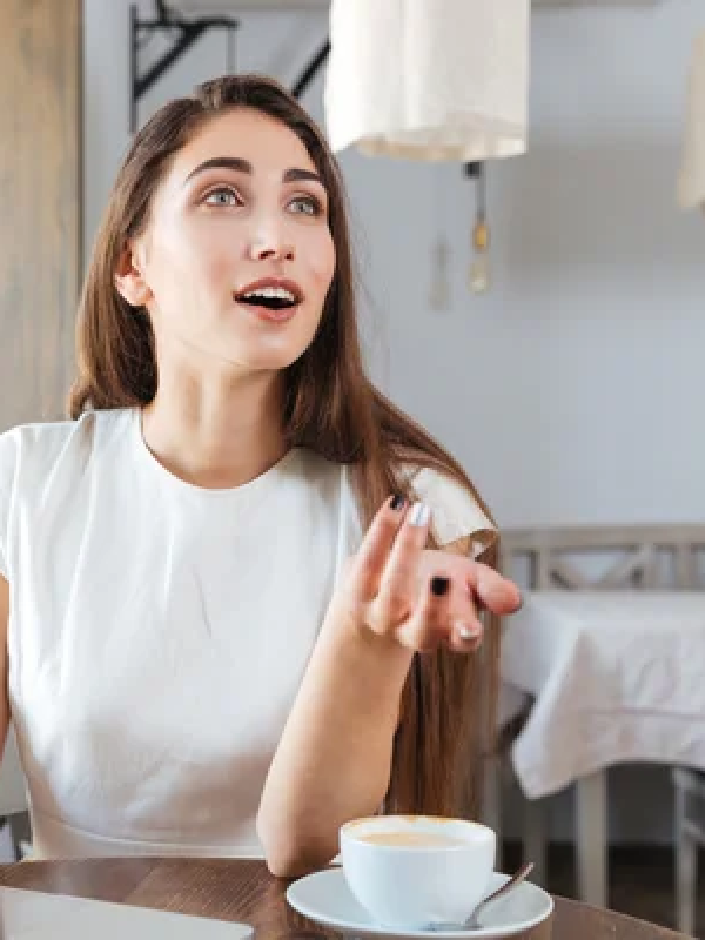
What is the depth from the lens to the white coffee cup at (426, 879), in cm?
75.8
